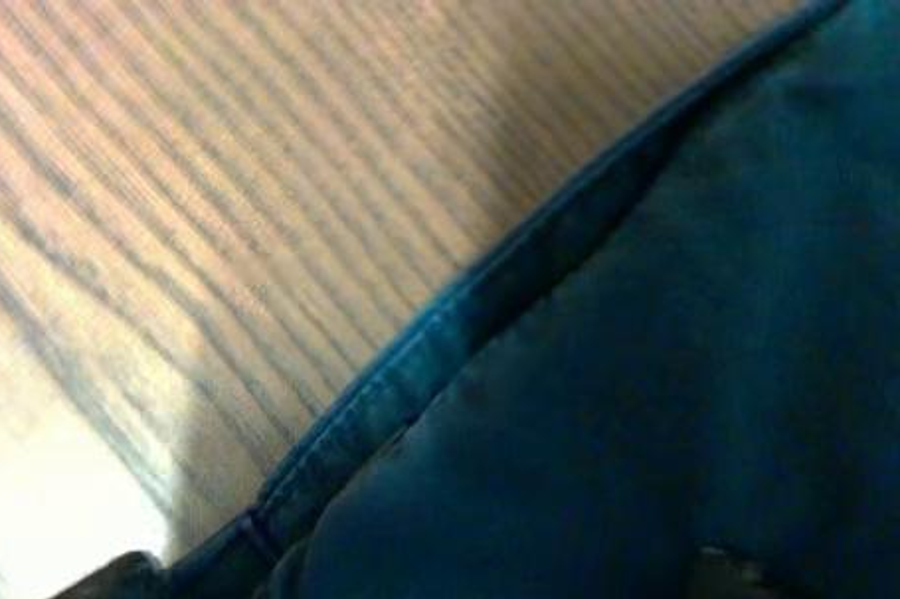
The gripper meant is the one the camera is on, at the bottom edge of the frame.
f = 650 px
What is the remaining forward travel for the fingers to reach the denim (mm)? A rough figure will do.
25
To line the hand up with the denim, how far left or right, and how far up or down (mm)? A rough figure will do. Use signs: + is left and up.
(-51, 24)
